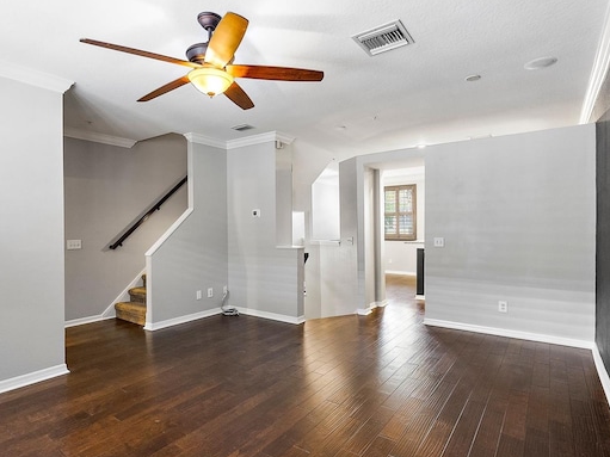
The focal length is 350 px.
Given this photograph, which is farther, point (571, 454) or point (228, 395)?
point (228, 395)

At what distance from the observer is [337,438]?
7.08 ft

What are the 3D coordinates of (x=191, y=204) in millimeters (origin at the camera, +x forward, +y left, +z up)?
(5038, 1639, 343)

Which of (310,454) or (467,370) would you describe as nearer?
(310,454)

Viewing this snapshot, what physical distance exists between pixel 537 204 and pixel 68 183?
590 cm

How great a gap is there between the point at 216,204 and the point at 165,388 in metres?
3.05

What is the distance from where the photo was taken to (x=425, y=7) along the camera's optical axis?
2.19 meters

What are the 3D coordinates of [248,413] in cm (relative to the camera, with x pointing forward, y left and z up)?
(247, 40, -130)

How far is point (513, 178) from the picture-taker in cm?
411

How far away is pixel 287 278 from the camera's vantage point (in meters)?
4.98

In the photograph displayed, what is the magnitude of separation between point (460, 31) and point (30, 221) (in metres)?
3.69

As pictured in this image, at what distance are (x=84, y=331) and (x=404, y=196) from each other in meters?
8.17

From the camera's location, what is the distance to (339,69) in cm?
303

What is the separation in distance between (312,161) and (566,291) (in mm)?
4170

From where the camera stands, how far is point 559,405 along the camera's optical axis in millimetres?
2576

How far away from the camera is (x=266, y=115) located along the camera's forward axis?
4.21 meters

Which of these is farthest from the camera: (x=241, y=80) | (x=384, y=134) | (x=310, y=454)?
(x=384, y=134)

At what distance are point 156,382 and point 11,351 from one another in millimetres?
1205

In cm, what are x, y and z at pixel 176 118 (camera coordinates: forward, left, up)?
(426, 157, 134)

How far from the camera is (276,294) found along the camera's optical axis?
16.7ft

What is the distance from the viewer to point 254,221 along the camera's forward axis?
5.30m

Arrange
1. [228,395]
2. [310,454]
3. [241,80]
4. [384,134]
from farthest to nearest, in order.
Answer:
1. [384,134]
2. [241,80]
3. [228,395]
4. [310,454]

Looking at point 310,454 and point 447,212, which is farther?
point 447,212
